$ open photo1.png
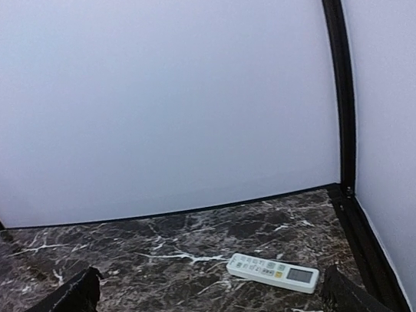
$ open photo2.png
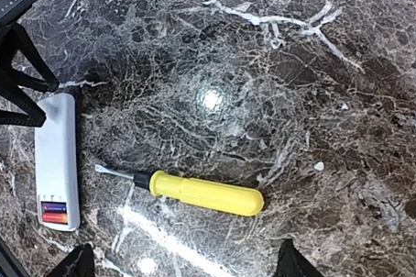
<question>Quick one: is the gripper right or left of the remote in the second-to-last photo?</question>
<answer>left</answer>
